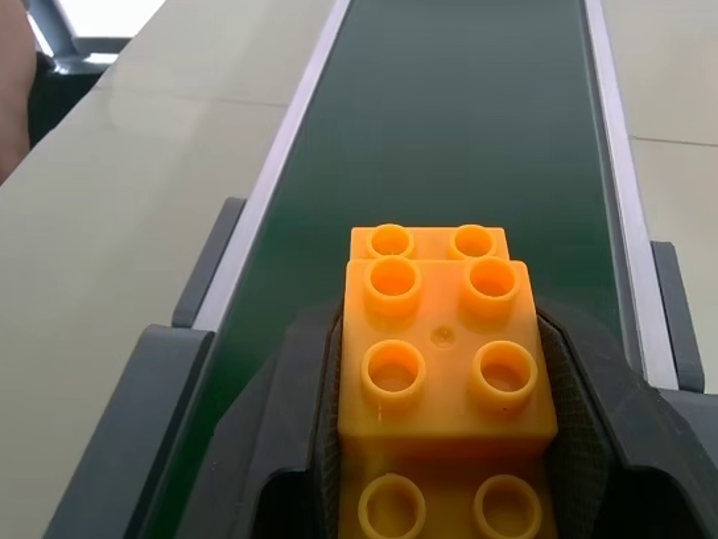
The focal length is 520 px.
need distance the surface at <273, 3> to the surface at <137, 503>
Report lengths in inches. Number only.
13.1
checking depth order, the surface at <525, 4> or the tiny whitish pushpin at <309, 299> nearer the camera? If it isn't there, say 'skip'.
skip
In terms of distance from the camera, does the surface at <693, 378> exceed the surface at <486, 33>?
no
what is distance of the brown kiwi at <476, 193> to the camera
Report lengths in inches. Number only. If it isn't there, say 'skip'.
skip
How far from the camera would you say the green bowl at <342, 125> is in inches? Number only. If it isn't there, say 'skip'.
skip
Any block in view?
yes
